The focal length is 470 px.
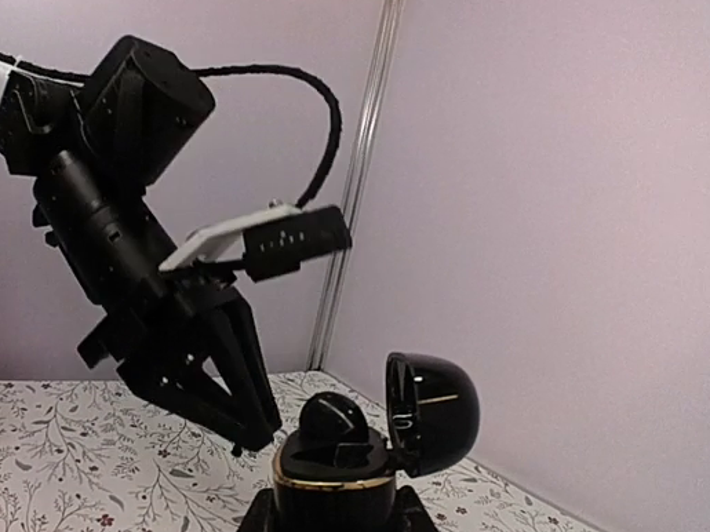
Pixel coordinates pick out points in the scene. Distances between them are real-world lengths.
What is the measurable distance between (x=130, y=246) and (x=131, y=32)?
621 millimetres

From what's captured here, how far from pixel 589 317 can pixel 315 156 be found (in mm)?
622

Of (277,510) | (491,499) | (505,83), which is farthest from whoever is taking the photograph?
(505,83)

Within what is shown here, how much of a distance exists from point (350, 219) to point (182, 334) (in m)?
0.844

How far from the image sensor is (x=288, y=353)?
1044mm

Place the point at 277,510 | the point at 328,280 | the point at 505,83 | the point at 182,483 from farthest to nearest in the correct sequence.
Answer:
1. the point at 328,280
2. the point at 505,83
3. the point at 182,483
4. the point at 277,510

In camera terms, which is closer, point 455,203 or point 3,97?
point 3,97

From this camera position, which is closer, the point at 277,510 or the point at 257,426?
the point at 277,510

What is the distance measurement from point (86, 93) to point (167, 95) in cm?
6.9

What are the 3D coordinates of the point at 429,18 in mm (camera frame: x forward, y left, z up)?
(925, -168, 540)

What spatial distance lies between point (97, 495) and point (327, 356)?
2.236 feet

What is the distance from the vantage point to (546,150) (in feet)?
2.362

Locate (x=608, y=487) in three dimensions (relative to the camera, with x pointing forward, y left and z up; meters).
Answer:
(0.582, -0.384, -0.328)

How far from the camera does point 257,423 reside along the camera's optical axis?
0.235 m

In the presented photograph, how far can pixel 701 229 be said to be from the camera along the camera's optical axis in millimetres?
532

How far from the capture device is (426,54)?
92.5 cm

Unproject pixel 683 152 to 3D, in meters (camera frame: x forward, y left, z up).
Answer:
(0.554, -0.476, 0.163)

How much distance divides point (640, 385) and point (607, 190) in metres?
0.291

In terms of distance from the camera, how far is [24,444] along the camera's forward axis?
46.1 cm

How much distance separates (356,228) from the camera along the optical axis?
103.8 centimetres

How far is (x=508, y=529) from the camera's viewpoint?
21.44 inches

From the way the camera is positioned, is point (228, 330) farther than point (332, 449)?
Yes

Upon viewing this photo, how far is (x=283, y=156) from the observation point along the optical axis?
916 millimetres
